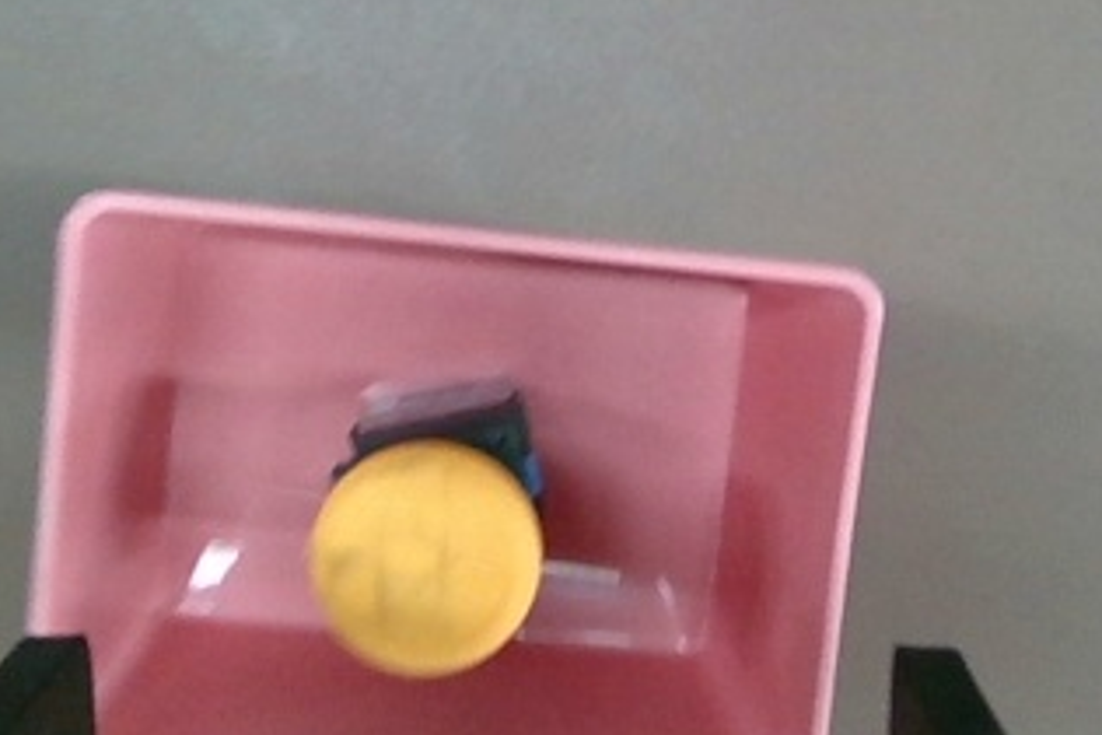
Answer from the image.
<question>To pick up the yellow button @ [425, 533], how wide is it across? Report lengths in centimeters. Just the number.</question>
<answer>3.8</answer>
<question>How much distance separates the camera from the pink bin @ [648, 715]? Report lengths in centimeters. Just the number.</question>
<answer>29.4</answer>
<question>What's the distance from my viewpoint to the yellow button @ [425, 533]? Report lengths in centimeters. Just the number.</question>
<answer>22.6</answer>
